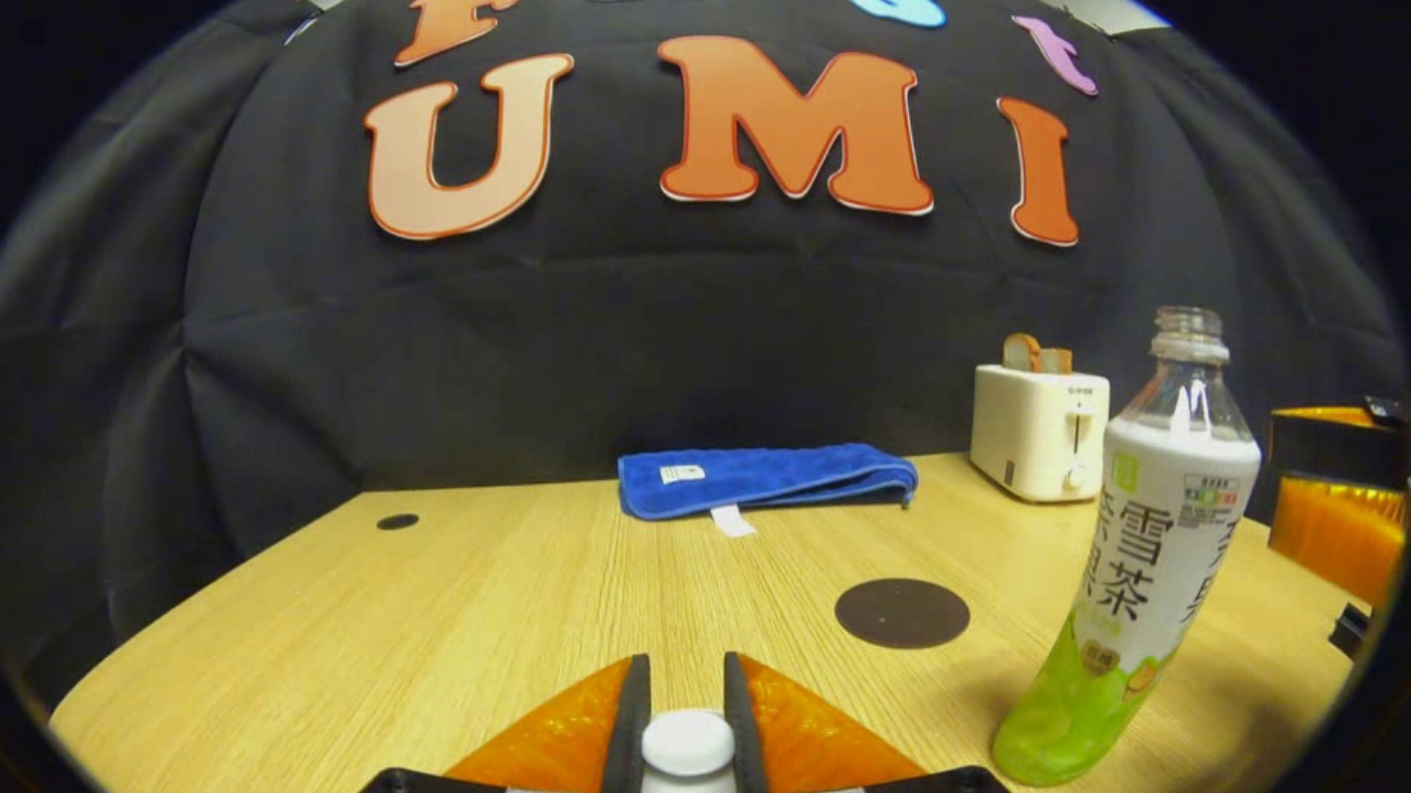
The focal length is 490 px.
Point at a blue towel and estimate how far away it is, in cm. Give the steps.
Position in the image: (676, 484)
Opposite edges: (622, 488), (914, 469)
Apparent size = √((914 − 622)² + (488 − 469)²) = 293 px
Physical size ≈ 35.3 cm
Distance from the camera = focal length × physical size / apparent size = 490 × 35.3 / 293 = 59.0 cm
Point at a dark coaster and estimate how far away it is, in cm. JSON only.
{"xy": [906, 613], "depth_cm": 30.6}
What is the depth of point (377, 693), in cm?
22.7
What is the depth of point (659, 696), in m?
0.251
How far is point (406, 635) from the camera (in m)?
0.299
